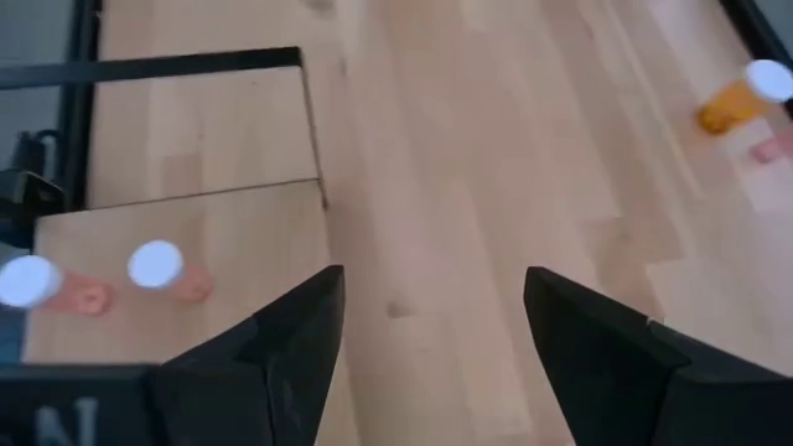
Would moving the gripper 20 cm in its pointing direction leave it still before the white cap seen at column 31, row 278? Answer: No
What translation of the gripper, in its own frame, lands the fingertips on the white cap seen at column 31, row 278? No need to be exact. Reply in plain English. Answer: Move 20 cm left, 4 cm down and 9 cm forward.
